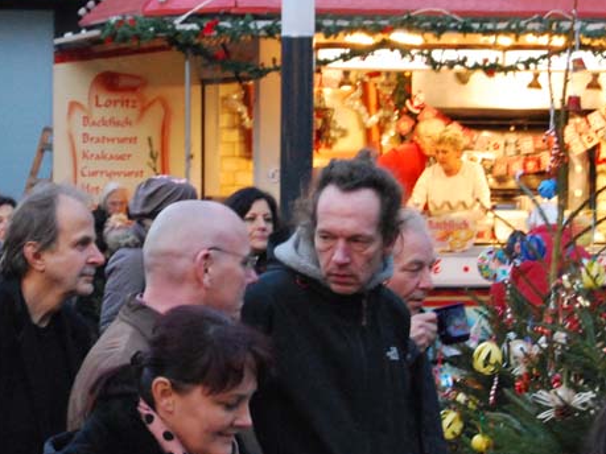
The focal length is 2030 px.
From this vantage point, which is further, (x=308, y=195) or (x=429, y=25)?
(x=429, y=25)

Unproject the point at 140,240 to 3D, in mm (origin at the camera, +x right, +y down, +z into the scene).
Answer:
(-719, 62, 9000)

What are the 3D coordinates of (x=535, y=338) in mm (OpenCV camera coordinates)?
(1012, 486, 9001)

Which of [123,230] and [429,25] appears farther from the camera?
[429,25]

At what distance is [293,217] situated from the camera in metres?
5.82

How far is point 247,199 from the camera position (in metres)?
9.67

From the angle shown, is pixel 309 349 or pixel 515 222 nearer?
pixel 309 349

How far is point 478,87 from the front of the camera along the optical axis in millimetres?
16853

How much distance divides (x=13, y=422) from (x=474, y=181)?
36.4ft

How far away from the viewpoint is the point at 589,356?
28.0ft

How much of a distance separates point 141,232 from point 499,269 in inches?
70.8

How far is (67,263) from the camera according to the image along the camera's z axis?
560cm

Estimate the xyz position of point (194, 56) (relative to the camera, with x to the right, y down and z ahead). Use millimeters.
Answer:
(-861, -1363, 16183)

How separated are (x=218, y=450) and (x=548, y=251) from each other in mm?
5886

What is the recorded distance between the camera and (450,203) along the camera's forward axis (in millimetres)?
16265

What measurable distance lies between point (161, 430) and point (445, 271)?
11737 millimetres

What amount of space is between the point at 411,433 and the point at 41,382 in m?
1.02

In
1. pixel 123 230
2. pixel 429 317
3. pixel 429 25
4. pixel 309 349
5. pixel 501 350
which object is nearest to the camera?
pixel 309 349

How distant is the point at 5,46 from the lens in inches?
783

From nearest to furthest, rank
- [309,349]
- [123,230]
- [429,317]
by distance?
[309,349] < [429,317] < [123,230]

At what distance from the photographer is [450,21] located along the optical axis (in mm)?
15684

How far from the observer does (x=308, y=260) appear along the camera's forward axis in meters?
5.31

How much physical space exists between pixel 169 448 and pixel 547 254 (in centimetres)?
589
